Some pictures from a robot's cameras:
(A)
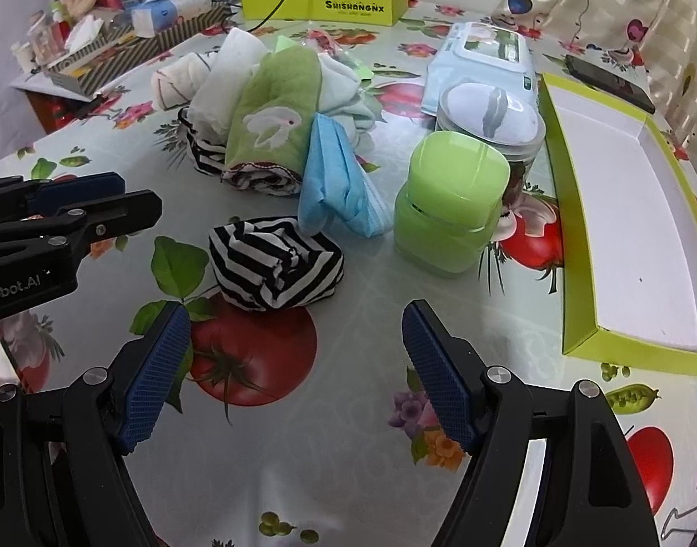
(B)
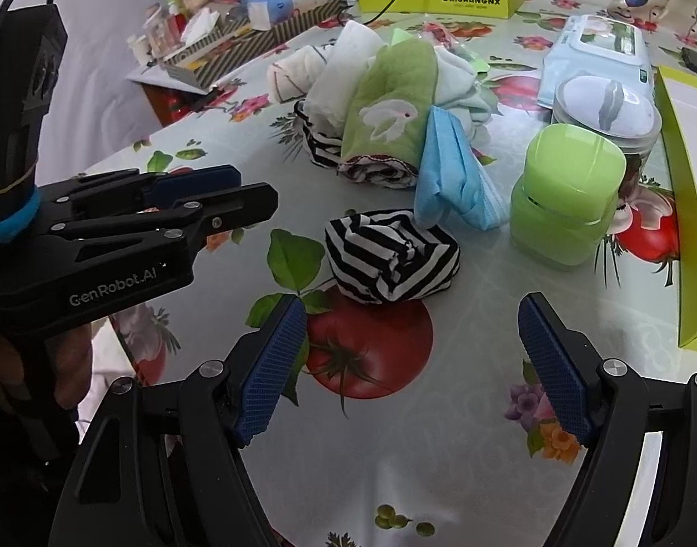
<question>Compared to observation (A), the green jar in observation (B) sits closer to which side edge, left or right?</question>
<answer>Right</answer>
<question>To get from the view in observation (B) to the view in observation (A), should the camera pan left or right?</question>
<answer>Right</answer>
